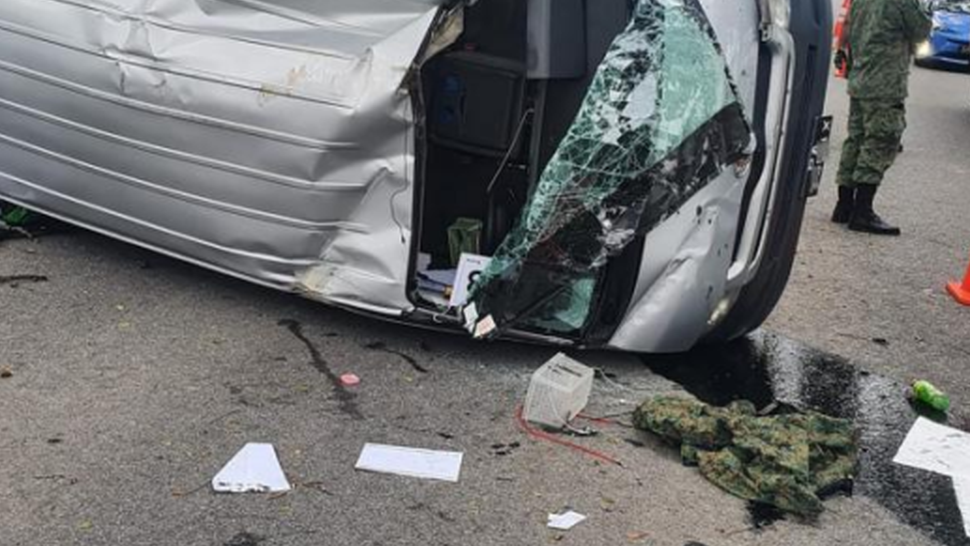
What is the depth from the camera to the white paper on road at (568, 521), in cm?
348.8
